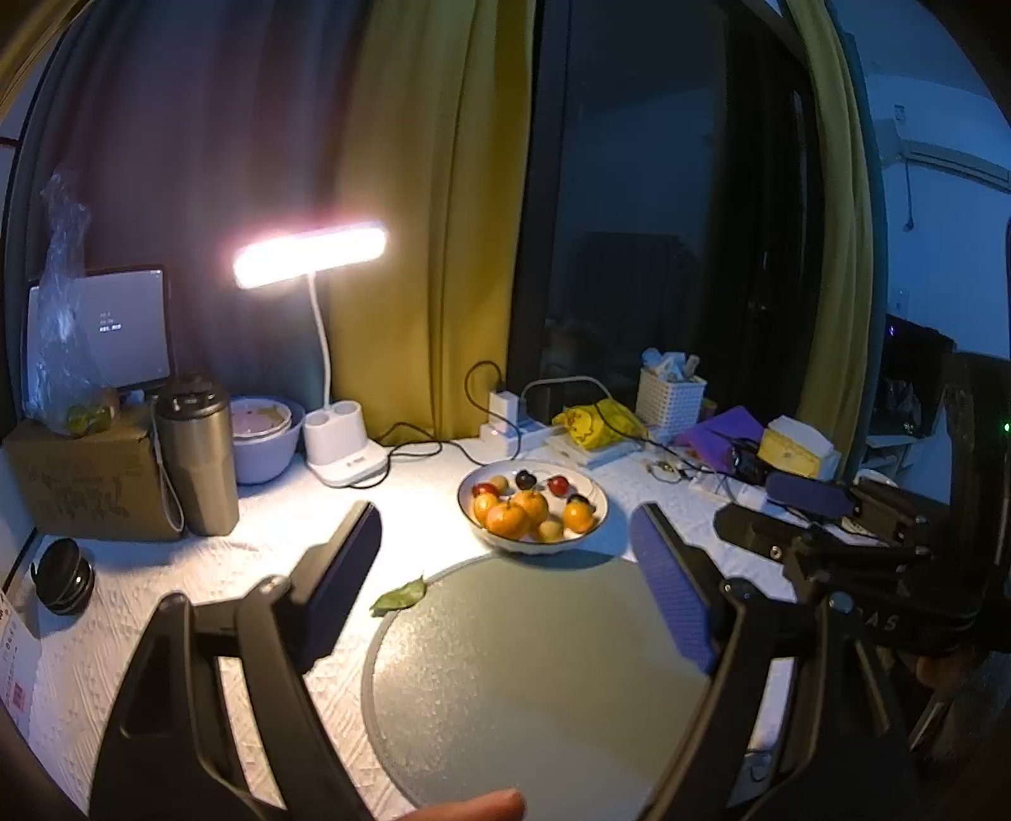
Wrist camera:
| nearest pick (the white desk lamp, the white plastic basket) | The white desk lamp |
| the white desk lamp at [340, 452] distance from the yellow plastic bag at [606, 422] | 15.2 in |
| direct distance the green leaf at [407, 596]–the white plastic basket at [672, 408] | 20.7 in |
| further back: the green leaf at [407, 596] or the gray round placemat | The green leaf |
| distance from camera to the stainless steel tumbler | 10.9 in |
